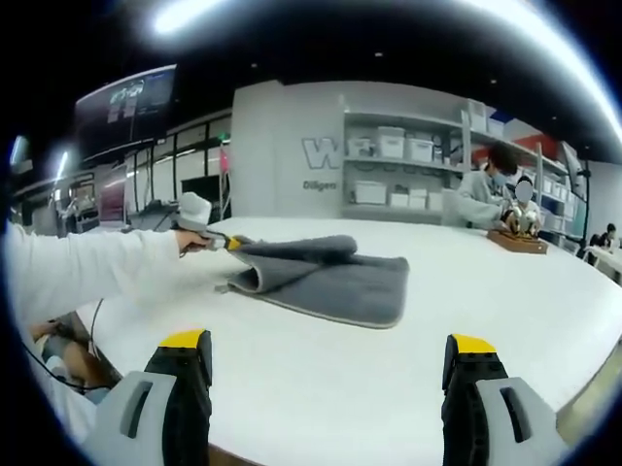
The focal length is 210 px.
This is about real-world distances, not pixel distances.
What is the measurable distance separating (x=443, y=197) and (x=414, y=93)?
6.639 feet

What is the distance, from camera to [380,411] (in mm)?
166

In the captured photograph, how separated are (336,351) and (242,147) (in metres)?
3.058

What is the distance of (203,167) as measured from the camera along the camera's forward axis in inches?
132.74

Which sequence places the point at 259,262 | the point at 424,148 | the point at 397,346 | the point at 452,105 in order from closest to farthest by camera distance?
the point at 397,346, the point at 259,262, the point at 424,148, the point at 452,105

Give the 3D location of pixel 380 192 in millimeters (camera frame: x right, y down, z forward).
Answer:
(703, -604, 2379)

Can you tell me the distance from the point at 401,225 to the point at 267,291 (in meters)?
0.923

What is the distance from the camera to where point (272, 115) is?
2.476m

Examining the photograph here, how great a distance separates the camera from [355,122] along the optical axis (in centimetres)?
231.4

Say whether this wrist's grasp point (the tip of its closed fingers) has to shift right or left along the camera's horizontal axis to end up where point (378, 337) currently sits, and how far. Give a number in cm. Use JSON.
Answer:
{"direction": "right", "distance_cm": 7.8}

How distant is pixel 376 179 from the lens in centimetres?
267.8

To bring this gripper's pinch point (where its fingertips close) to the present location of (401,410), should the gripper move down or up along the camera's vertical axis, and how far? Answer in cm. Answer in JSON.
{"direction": "down", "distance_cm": 13.6}

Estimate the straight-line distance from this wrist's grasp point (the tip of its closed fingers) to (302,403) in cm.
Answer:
14.4

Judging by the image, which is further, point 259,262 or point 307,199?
point 307,199

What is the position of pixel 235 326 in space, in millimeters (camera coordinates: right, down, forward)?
(-149, 144, 310)

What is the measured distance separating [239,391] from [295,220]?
1.041 meters

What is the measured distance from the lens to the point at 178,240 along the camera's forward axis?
346mm

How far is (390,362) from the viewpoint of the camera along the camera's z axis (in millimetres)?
240

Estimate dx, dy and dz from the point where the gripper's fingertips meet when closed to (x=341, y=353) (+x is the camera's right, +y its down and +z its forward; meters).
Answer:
(0.016, 0.104, 0.136)

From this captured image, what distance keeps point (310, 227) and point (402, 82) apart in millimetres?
2791

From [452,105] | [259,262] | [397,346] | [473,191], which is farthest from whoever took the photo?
[452,105]

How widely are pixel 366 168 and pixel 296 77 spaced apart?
1.723m

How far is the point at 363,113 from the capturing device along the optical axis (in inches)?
74.79

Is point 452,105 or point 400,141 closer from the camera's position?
point 400,141

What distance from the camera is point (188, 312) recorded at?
328 mm

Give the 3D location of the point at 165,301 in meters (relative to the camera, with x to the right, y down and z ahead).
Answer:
(-0.348, 0.131, 0.346)

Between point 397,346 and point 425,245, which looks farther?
point 425,245
